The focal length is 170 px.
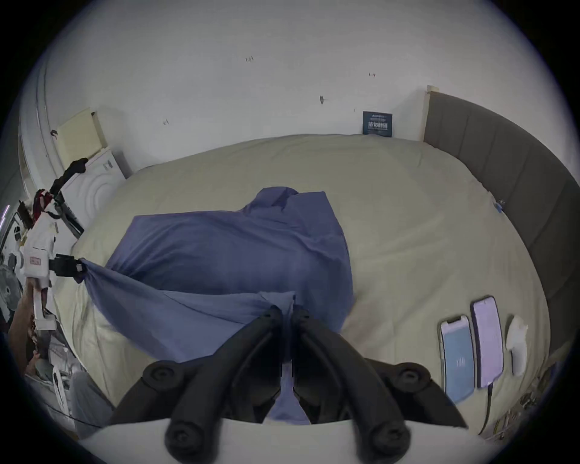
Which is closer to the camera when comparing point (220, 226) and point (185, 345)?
point (185, 345)

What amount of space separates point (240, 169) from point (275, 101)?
0.514 meters

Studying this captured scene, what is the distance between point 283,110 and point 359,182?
66.3 cm

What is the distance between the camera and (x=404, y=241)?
0.273m

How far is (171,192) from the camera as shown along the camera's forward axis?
52.8 centimetres

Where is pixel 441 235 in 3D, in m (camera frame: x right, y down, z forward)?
(0.309, 0.007, 0.261)

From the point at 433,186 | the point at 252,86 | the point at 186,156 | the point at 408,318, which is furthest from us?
the point at 186,156

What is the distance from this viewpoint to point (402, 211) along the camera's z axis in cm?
32.3

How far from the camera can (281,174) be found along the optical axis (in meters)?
0.487

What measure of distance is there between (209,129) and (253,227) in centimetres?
92.5

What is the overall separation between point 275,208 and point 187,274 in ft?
0.627

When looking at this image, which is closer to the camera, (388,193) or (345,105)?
(388,193)

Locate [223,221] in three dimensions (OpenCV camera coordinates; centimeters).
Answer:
(-12.5, -2.0, 30.6)

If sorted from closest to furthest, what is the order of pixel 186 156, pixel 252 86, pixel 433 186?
pixel 433 186 < pixel 252 86 < pixel 186 156

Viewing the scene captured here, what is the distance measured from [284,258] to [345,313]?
11.9 cm

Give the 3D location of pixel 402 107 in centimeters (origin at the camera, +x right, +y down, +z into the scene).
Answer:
(62.1, -69.1, 64.4)

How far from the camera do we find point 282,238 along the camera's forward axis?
28.1 cm

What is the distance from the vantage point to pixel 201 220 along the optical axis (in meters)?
0.300

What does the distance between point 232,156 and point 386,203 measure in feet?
2.056

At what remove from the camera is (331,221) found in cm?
29.5

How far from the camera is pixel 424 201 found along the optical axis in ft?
1.083

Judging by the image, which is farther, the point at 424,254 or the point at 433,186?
the point at 433,186

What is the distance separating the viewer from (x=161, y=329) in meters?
0.176
